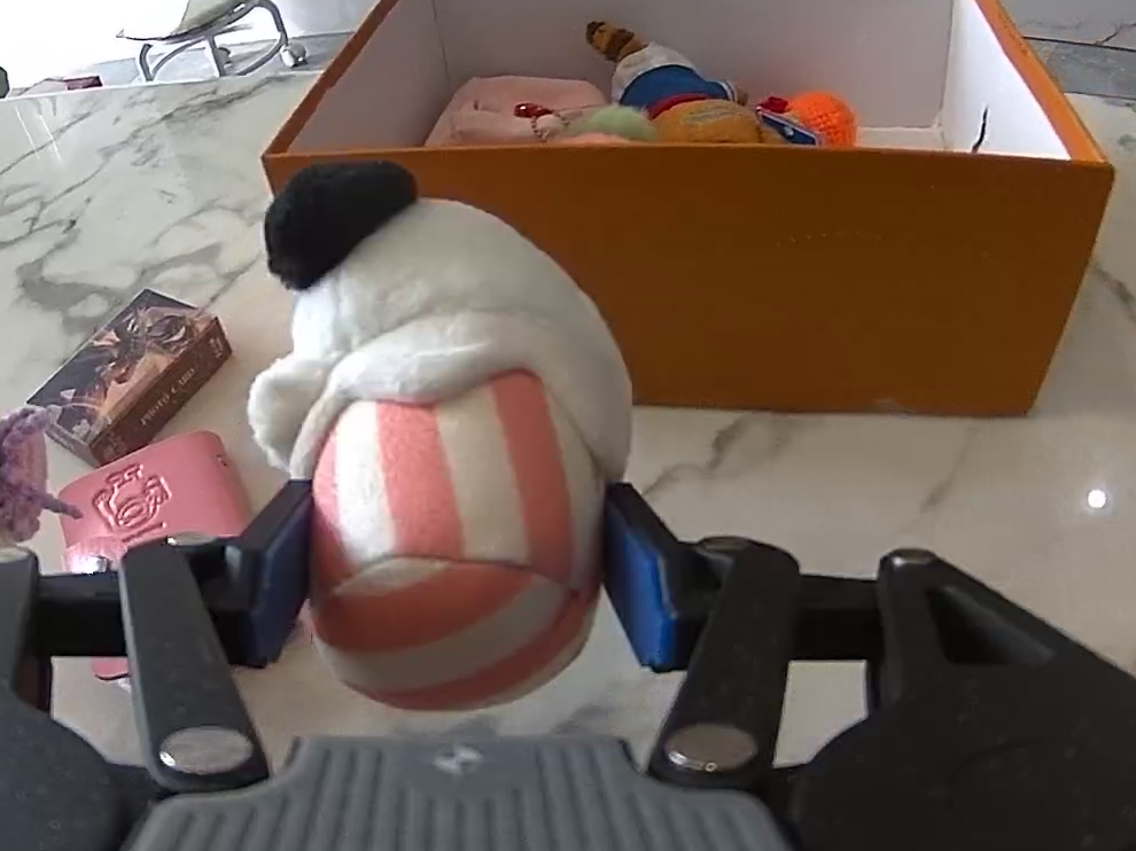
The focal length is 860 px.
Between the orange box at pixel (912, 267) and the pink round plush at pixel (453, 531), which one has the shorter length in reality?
pink round plush
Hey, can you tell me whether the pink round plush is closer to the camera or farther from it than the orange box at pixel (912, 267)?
closer
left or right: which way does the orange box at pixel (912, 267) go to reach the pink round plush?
left
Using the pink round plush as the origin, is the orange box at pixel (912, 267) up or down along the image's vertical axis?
up
